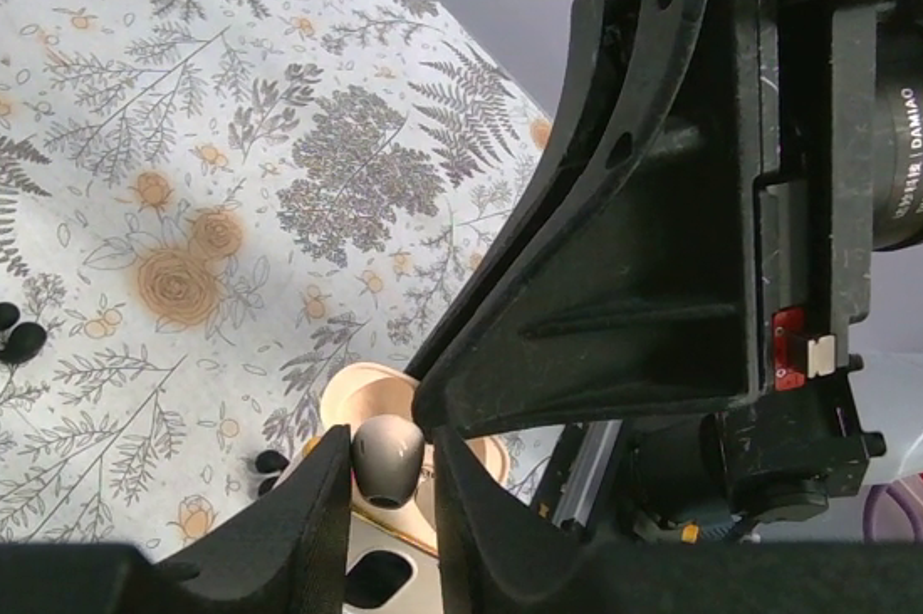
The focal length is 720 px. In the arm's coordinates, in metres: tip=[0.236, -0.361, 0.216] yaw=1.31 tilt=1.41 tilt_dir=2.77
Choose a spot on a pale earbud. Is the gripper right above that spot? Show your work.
Pale earbud: at (388, 442)
Where the gripper would land: (134, 587)
Gap right in the image ≈ -0.004 m
Gap up in the image ≈ -0.004 m
Image right, in the arm's axes = (cos(yaw), sin(yaw)) = (cos(1.31), sin(1.31)) = (0.258, 0.966)
Image up, in the arm's axes = (-sin(yaw), cos(yaw)) = (-0.966, 0.258)
Move = gap right × image right + gap up × image up = -0.004 × (0.258, 0.966) + (-0.004) × (-0.966, 0.258) = (0.003, -0.005) m
Goal = tip + move = (0.236, -0.361) + (0.003, -0.005) = (0.239, -0.366) m
Length of the move = √(0.003² + (-0.005)²) = 0.006 m
Lined up (within 0.02 m)? 0.006 < 0.02, so yes
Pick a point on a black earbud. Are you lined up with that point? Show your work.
Black earbud: at (22, 344)
Where the gripper would land: (134, 587)
Gap right in the image ≈ -0.065 m
Gap up in the image ≈ 0.090 m
Image right, in the arm's axes = (cos(yaw), sin(yaw)) = (cos(1.31), sin(1.31)) = (0.258, 0.966)
Image up, in the arm's axes = (-sin(yaw), cos(yaw)) = (-0.966, 0.258)
Move = gap right × image right + gap up × image up = -0.065 × (0.258, 0.966) + 0.090 × (-0.966, 0.258) = (-0.104, -0.040) m
Goal = tip + move = (0.236, -0.361) + (-0.104, -0.040) = (0.132, -0.401) m
Length of the move = √((-0.104)² + (-0.040)²) = 0.111 m
Lined up (within 0.02 m)? 0.111 ≥ 0.02, so no
